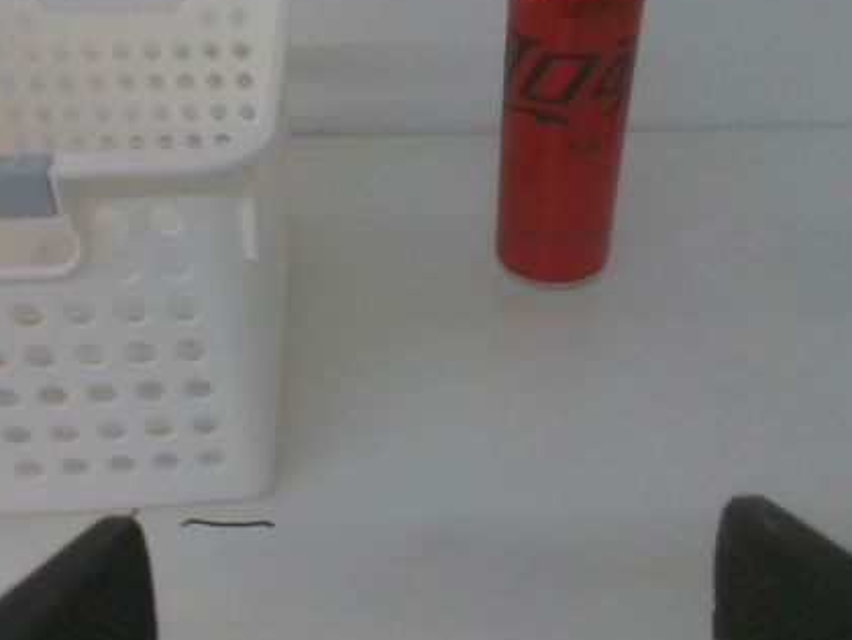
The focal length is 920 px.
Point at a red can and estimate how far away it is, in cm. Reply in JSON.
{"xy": [575, 7], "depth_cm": 35.6}
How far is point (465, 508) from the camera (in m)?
0.335
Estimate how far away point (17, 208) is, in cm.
23.5
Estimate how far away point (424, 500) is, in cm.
33.8
